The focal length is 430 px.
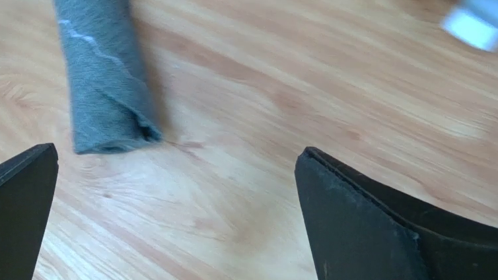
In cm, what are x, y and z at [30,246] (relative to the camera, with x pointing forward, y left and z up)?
(12.0, 6.5, -3.2)

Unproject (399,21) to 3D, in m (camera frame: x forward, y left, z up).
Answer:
(0.305, -0.101, 0.081)

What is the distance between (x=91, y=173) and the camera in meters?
0.301

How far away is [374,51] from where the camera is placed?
0.997 ft

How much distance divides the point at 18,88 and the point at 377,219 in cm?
30.4

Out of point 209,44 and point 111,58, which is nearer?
point 111,58

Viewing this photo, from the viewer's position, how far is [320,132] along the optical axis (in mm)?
300

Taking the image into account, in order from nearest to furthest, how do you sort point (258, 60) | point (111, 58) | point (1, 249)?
point (1, 249) < point (111, 58) < point (258, 60)

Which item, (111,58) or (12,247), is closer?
(12,247)

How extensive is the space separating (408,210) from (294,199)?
201 mm

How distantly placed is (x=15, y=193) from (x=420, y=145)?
255 mm

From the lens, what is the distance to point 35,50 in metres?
0.312

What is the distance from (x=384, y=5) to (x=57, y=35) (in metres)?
0.243

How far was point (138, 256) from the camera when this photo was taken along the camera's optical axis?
0.966ft

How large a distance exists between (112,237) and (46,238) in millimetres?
51

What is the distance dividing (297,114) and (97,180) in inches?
5.94

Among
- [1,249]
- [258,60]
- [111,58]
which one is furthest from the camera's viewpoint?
[258,60]

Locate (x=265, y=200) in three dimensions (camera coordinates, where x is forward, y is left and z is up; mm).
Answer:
(296, -9, -40)

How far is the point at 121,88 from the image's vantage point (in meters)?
0.284

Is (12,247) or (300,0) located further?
(300,0)

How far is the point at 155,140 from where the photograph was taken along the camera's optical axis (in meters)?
0.299

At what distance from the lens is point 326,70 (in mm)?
303

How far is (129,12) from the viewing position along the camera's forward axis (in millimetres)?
309
